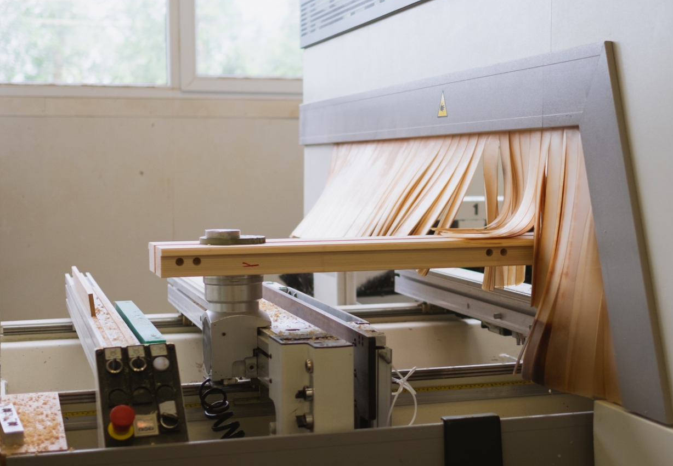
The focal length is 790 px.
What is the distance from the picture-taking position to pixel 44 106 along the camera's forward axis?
149 inches

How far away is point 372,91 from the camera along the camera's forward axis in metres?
2.16

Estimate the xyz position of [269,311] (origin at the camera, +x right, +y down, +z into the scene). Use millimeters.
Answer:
(-138, 162, 1637)

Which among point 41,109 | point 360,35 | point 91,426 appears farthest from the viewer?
point 41,109

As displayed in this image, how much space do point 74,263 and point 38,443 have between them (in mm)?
2906

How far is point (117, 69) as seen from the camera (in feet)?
13.0

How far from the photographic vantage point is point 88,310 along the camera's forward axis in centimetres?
155

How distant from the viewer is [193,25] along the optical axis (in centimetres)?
399

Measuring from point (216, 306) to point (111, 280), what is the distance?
8.76 ft

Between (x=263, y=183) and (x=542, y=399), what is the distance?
9.10 feet

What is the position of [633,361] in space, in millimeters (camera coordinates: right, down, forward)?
(466, 201, 1219)

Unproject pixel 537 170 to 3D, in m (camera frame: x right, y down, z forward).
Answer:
(0.38, -0.12, 1.47)

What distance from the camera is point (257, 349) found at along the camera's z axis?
1421 millimetres

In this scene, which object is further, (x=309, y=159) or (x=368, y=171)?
(x=309, y=159)

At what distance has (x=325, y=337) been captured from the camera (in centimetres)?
131

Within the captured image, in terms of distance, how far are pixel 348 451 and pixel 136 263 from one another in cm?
297

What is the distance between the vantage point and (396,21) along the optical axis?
2.06 m

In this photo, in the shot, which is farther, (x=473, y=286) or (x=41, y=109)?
(x=41, y=109)

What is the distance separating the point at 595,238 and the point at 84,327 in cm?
97

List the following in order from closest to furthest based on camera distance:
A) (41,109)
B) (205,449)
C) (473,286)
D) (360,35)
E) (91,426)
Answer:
(205,449)
(91,426)
(473,286)
(360,35)
(41,109)

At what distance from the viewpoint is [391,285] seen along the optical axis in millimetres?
3656

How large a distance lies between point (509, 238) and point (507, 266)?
251mm
